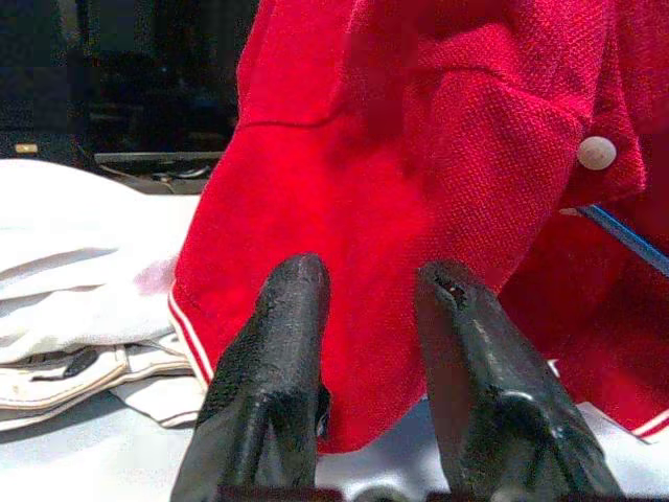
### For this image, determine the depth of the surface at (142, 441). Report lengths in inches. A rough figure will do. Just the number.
7

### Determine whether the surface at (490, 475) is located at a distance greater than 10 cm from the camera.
no

